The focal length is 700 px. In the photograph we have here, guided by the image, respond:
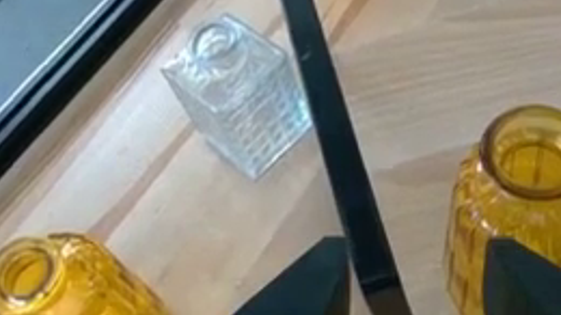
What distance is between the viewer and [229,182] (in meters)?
0.426

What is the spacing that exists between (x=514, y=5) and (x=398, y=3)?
3.91 inches

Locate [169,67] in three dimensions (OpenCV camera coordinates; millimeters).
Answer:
(-58, -48, 385)

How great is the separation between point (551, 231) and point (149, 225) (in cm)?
26.5

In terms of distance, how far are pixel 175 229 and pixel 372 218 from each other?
0.244 metres

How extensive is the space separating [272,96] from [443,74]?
9.4 cm

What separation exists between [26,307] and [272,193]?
0.502 ft

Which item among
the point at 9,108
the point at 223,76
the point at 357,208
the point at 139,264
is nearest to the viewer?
the point at 357,208

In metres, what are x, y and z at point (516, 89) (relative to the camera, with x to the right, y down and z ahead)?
(0.125, -0.036, 0.358)

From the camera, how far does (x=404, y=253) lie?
12.84 inches

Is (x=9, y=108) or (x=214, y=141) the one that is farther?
(x=9, y=108)

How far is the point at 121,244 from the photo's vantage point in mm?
422

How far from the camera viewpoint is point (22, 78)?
1754 millimetres

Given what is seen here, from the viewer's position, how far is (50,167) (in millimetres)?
466

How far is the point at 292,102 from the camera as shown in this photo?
1.327 feet

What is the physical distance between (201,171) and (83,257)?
11.9 centimetres

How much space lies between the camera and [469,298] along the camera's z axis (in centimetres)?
27.7

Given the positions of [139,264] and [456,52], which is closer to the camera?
[456,52]

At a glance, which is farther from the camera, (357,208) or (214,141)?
(214,141)

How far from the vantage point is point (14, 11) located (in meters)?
1.897

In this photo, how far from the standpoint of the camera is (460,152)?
0.347 meters

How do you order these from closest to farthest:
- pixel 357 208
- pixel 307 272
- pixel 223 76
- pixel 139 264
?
pixel 307 272
pixel 357 208
pixel 223 76
pixel 139 264

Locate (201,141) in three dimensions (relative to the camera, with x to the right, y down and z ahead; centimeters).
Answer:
(-4.8, -1.0, 44.9)
